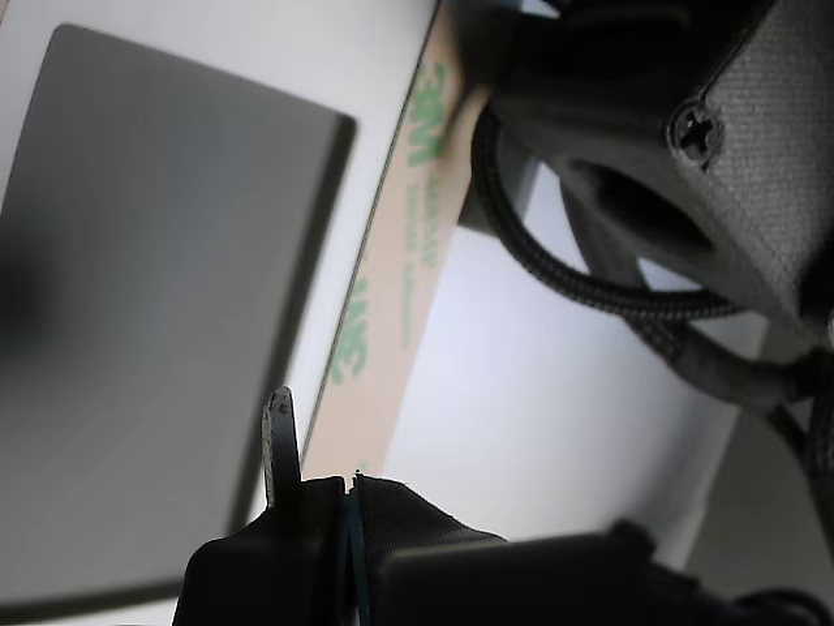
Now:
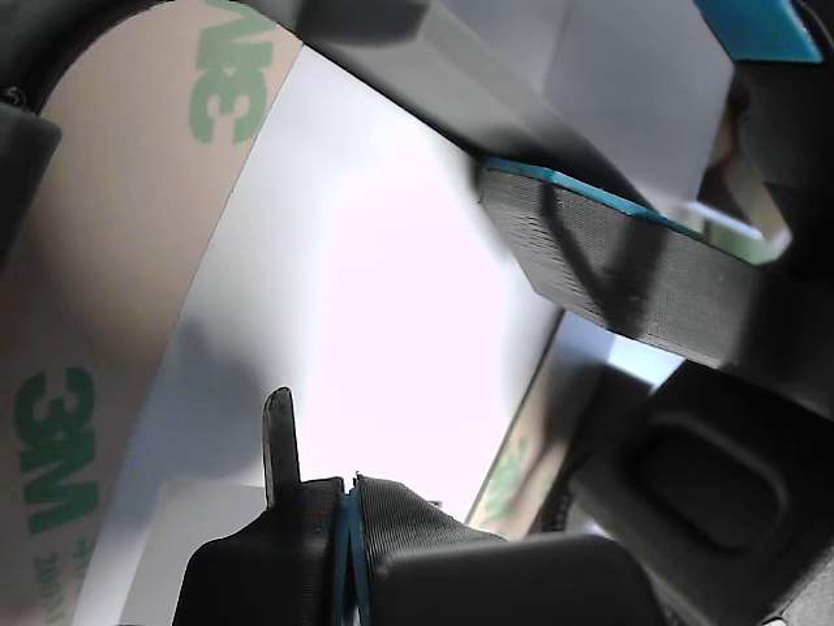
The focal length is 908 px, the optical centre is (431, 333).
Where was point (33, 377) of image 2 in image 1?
out of view
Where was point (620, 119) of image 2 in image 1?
out of view
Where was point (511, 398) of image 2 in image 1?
[413, 26]
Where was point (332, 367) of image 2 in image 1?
out of view
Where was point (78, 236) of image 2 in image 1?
out of view
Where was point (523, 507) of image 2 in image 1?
[456, 161]
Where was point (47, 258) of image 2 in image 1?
out of view
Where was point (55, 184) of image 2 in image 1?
out of view
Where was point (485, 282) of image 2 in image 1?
out of view
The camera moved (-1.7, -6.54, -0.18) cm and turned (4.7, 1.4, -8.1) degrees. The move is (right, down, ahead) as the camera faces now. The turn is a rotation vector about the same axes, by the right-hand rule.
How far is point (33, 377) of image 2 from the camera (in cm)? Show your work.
Match in image 1: out of view, so can't triangulate
Depth ≈ 9.7 cm
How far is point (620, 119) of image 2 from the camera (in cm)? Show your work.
Match in image 1: out of view, so can't triangulate
Depth ≈ 29.9 cm
